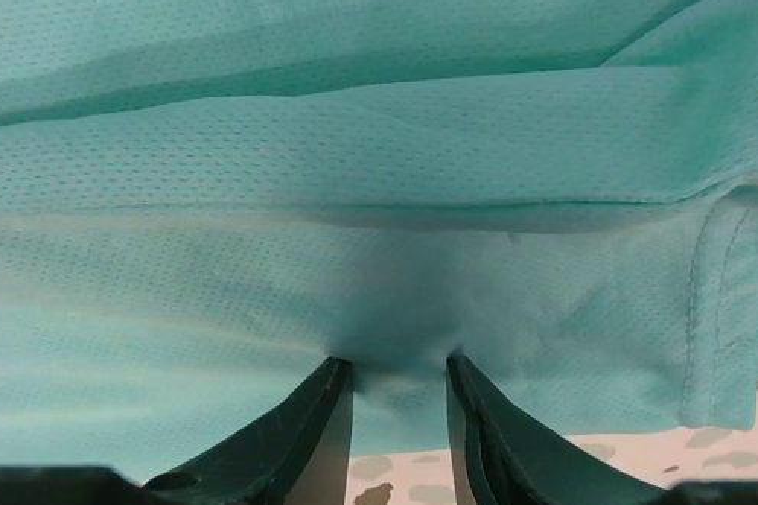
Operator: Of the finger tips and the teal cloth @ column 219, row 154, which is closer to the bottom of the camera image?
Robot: The finger tips.
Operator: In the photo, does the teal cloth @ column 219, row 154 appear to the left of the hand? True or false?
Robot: True.
